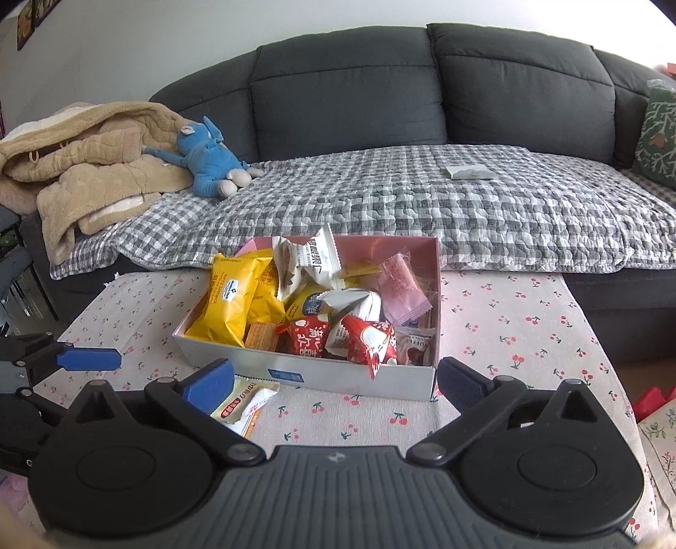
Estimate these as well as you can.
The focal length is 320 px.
### Would the pink snack at pixel <404, 302> go between two walls 50 millimeters apart?
yes

### I want to know how far the pink snack at pixel <404, 302> is from the camera. Use a full sentence.
The depth of the pink snack at pixel <404, 302> is 273 millimeters.

### Please determine how far apart the red packet at pixel <372, 346> and the snack box at pixel <322, 374> are. Use a full sentence.
The red packet at pixel <372, 346> and the snack box at pixel <322, 374> are 58 millimeters apart.

### Depth-wise, the snack box at pixel <322, 374> or the red packet at pixel <372, 346>: which comes first? Use a full sentence.
Between the snack box at pixel <322, 374> and the red packet at pixel <372, 346>, the one more in the foreground is the red packet.

